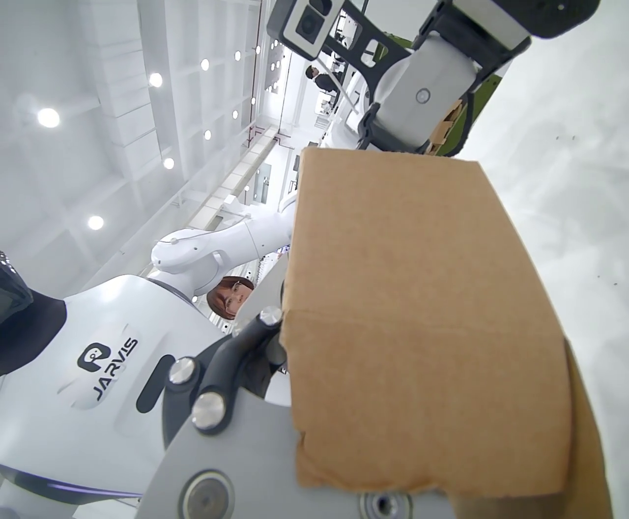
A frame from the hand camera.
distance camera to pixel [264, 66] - 590 cm
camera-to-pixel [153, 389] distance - 27 cm
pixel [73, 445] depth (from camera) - 21 cm
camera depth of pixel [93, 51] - 302 cm
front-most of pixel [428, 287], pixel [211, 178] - Pixel [428, 287]
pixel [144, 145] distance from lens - 417 cm
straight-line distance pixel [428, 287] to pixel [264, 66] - 756 cm
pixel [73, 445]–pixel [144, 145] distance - 524 cm
